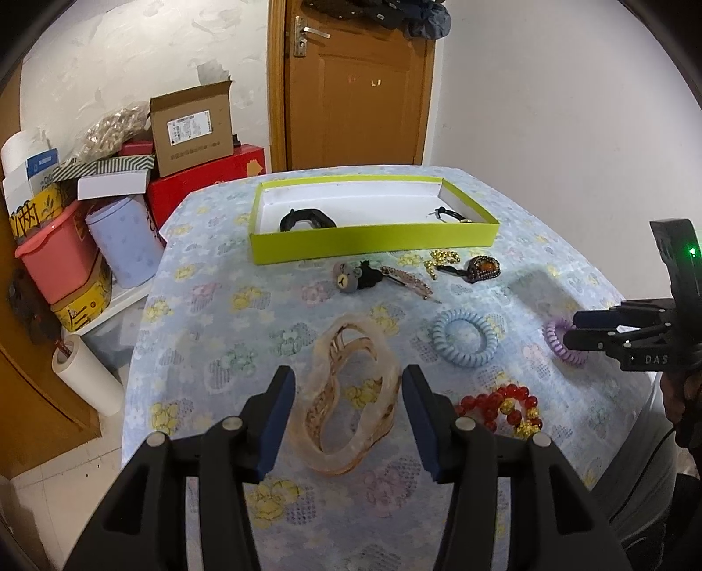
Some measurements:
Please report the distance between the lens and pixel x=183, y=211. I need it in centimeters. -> Around 34.8 cm.
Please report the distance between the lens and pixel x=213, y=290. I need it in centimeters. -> Around 22.1 cm.
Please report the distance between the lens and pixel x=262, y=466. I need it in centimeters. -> Around 6.6 cm.
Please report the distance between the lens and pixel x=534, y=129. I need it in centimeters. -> Around 80.6 cm.
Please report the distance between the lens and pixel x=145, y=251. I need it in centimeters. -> Around 58.7 cm.
